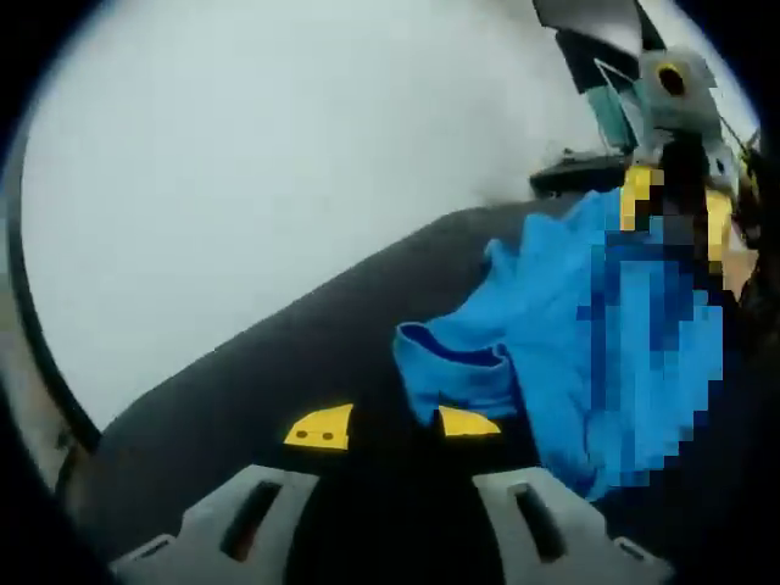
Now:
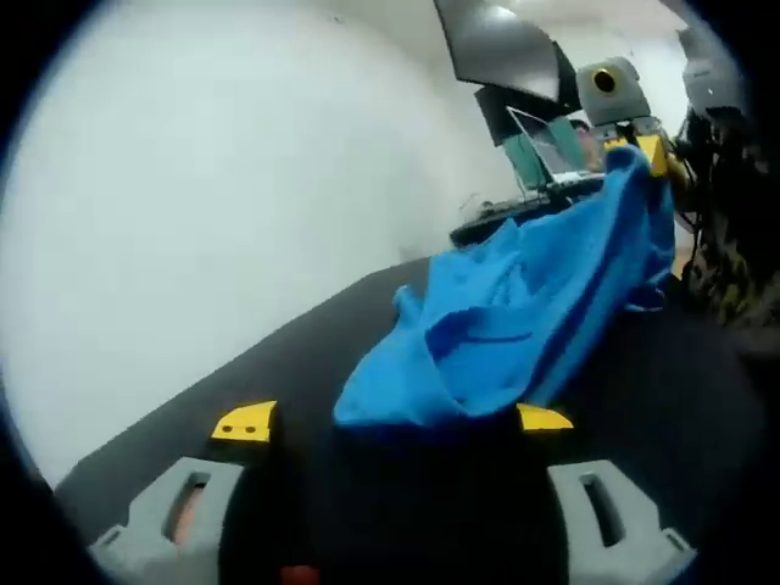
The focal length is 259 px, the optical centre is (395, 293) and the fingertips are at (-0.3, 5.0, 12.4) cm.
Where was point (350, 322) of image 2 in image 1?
[438, 267]
